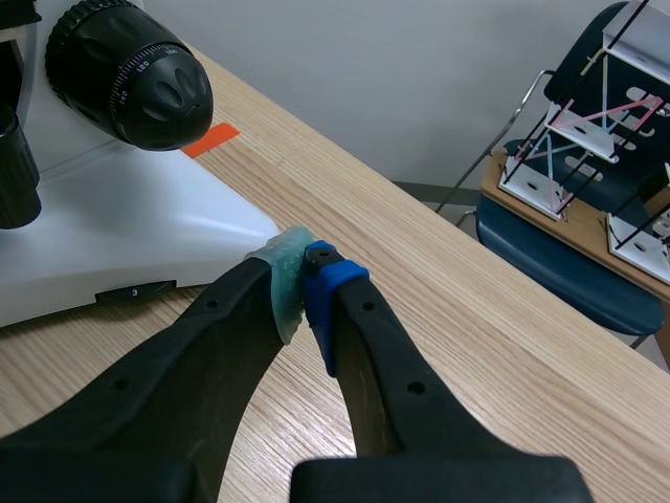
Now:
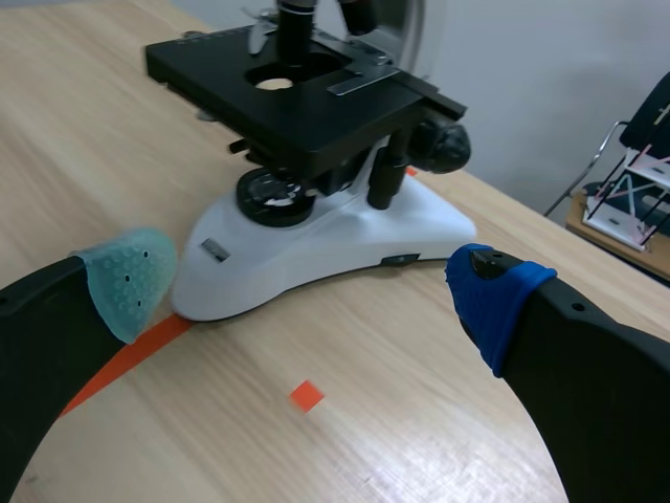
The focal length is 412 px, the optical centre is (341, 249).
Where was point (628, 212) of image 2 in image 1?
[547, 175]
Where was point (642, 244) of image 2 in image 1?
[558, 213]
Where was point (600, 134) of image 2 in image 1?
[525, 85]
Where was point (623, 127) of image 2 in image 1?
[548, 77]
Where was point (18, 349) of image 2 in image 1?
on the gripper
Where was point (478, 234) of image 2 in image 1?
[310, 230]
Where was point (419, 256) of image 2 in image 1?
[175, 283]
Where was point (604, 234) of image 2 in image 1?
[520, 200]
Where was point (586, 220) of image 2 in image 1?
[502, 185]
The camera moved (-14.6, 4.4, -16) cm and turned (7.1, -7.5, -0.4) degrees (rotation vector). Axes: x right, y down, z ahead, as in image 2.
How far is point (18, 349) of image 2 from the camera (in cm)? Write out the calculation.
Same point in image 1: it moves with the camera, so can't triangulate
Estimated depth ≈ 7.8 cm
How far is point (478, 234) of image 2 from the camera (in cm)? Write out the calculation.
Same point in image 1: (310, 230)
Lens distortion: small
Corrected for the turn = (310, 230) rotated by (-7.1, 7.5, 0.4) degrees = (364, 281)
Shift in x = 364 − 478 = -114 px
Pixels from centre = 364 − 341 = 23 px
Depth = (focal length × move right − pixels from centre × move ahead) ÷ shift = (412 × (-14.6) − 23 × (-16)) ÷ (-114) = (-6015.2 − (-368)) ÷ (-114) = -5647.2 ÷ (-114) = 49.5 cm
